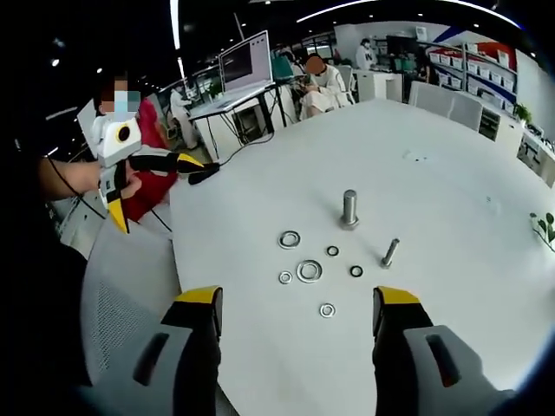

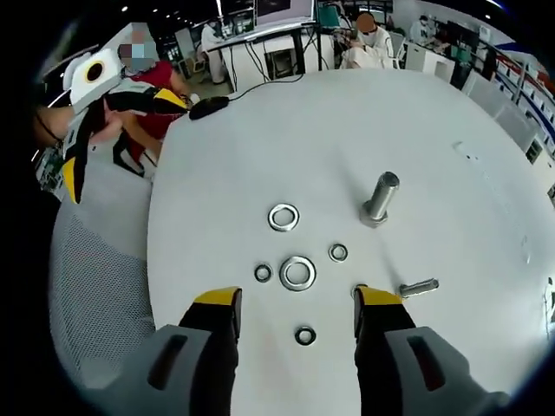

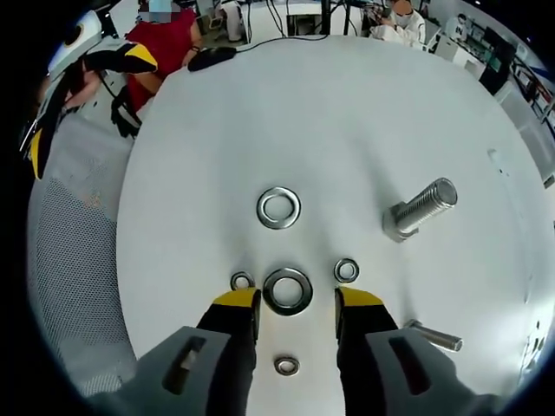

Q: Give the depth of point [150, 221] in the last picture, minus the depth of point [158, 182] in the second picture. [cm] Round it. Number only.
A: -13
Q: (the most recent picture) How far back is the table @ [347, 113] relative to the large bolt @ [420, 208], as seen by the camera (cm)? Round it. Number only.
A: 10
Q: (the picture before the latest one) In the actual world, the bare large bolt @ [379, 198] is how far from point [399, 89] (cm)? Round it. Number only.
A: 47
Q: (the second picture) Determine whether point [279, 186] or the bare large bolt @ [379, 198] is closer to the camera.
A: bare large bolt @ [379, 198]
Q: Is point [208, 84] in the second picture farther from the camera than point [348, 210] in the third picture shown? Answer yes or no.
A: Yes
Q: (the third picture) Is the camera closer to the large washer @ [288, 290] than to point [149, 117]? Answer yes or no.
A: Yes
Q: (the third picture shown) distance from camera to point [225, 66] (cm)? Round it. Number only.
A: 27
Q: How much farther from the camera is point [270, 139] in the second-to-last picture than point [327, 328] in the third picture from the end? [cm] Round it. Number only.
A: 10
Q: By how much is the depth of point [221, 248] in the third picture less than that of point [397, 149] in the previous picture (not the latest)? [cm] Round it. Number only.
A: 10
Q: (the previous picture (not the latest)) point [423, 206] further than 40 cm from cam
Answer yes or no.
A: No
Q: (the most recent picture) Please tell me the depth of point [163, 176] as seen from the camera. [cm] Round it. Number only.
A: 18
